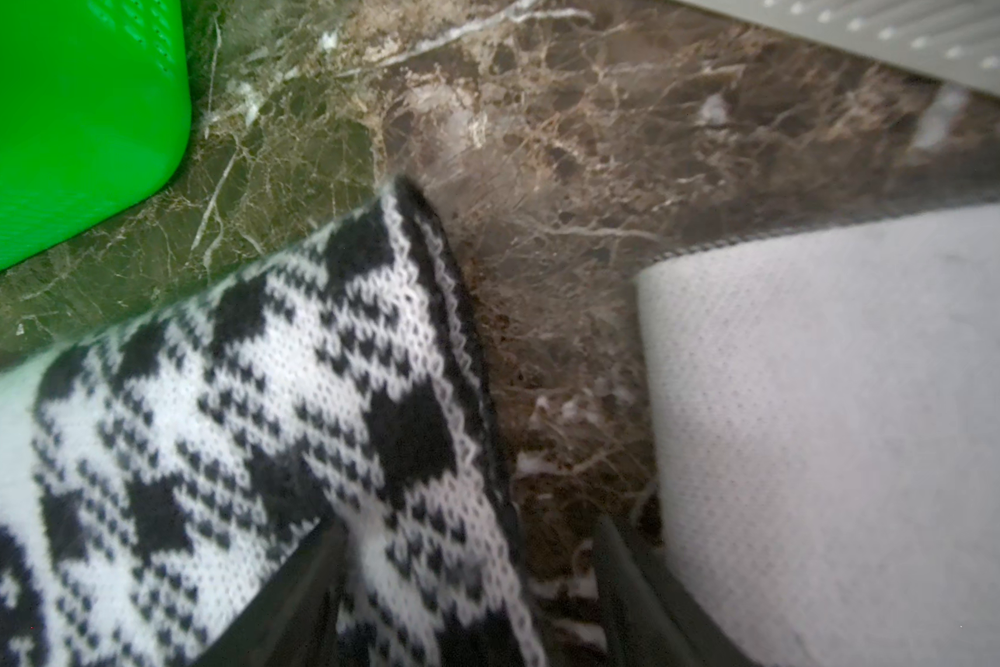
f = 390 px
In the wrist camera image, what side-to-side and up-down translation aligns the tool tip with the green basket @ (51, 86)? A rough figure will do.
13 centimetres to the left and 9 centimetres up
How far does the hand have to reach forward to get level with the green basket? A rough figure will do.
8 centimetres
